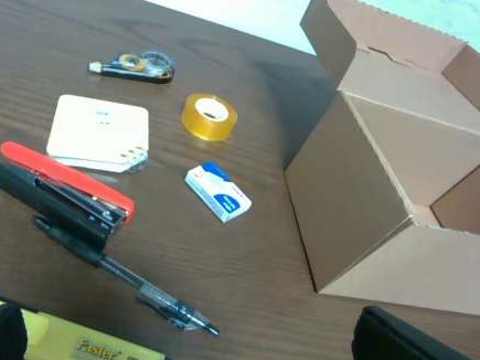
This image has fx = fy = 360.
**Question:** Along the approach direction, how far is the tape roll near x=210, y=116 past the fingertips?
**Answer:** 288 mm forward.

**Question:** left shift needed to align gripper with the yellow highlighter near x=102, y=359? Yes or no?
**Answer:** Yes

**Question:** teleop check: sideways distance from claw to the pen near x=170, y=307?
**Answer:** Roughly 10 mm to the left for the pen near x=170, y=307.

**Question:** What's the approach-axis offset to the pen near x=170, y=307 from the fingertips?
**Answer:** I'd say 103 mm.

